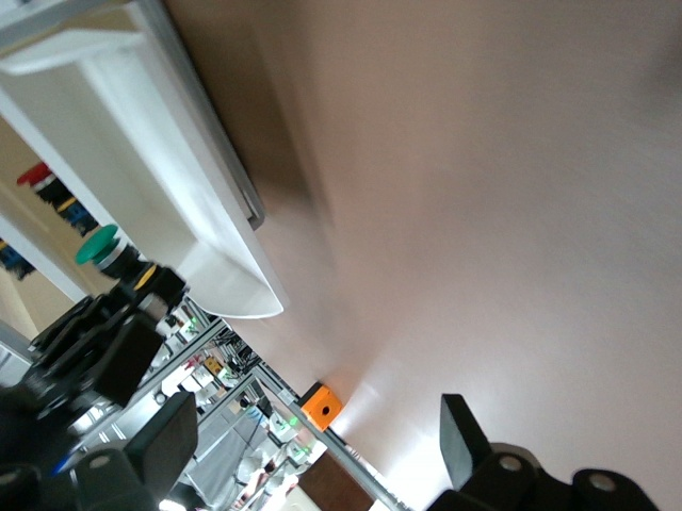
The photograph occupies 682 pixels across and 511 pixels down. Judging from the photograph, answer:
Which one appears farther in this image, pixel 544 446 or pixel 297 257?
pixel 297 257

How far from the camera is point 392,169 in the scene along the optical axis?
29.6 cm

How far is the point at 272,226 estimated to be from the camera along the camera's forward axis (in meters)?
0.545

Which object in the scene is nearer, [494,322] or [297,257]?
[494,322]

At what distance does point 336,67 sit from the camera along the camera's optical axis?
0.268 metres

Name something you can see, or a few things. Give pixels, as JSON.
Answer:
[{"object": "tray", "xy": [161, 203]}]

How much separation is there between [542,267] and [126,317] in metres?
0.275

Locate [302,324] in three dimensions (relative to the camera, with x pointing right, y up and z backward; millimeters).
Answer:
(-78, -119, -769)

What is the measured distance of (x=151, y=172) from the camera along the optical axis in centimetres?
46.8

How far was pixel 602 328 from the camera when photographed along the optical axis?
0.252 metres

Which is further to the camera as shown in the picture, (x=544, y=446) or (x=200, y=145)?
(x=544, y=446)

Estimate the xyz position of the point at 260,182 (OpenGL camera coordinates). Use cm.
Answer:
(-9.7, 9.0, -47.8)

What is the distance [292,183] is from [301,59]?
0.493ft

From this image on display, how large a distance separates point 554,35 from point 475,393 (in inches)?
14.21

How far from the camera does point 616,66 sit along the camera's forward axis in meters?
0.160

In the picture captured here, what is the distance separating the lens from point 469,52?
0.198m

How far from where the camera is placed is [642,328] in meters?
0.231

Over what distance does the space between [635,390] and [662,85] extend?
200 millimetres
